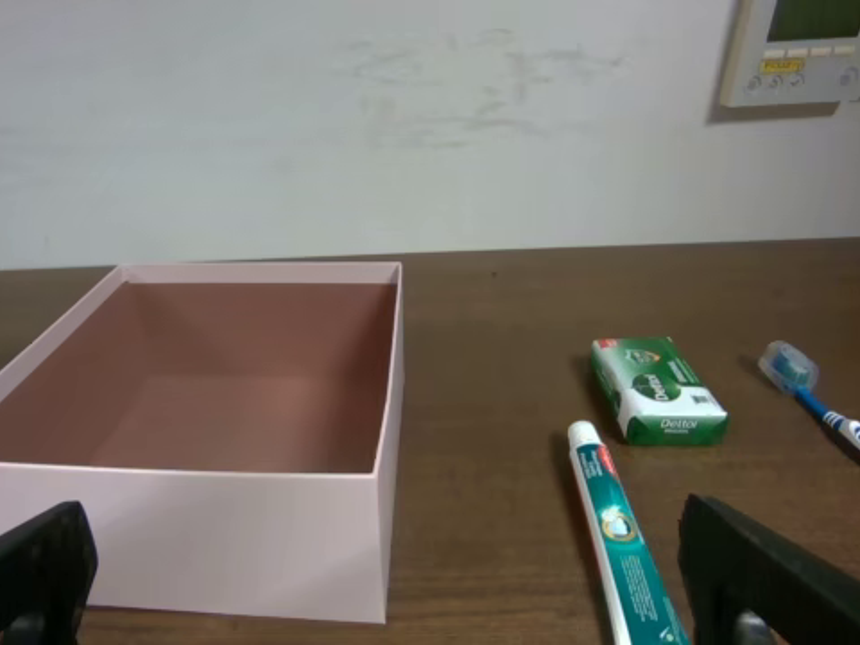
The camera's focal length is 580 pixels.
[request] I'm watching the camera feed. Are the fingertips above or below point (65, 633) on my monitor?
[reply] above
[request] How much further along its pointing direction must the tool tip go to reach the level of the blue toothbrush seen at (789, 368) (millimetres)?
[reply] 271 mm
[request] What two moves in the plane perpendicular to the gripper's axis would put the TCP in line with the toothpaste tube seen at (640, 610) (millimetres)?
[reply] 114 mm to the right; 142 mm down
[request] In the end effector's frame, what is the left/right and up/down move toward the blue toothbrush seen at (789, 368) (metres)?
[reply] 0.281 m to the right; 0.120 m down
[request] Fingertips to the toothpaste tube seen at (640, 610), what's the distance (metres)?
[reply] 0.208 m
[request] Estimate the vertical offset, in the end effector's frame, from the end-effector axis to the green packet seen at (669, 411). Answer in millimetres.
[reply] 119 mm down
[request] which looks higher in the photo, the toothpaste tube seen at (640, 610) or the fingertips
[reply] the fingertips
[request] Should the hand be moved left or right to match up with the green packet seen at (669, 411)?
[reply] right
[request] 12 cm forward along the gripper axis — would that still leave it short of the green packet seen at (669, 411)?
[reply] yes
